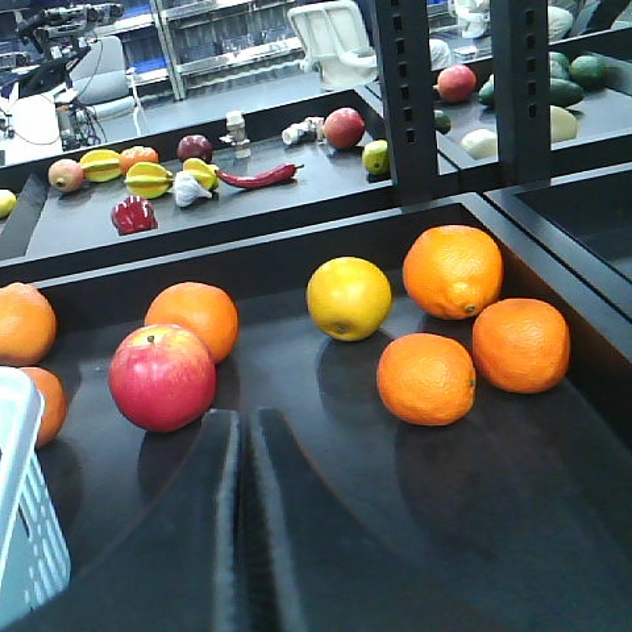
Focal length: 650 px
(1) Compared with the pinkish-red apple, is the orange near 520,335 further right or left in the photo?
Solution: Right
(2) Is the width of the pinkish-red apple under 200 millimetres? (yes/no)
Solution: Yes
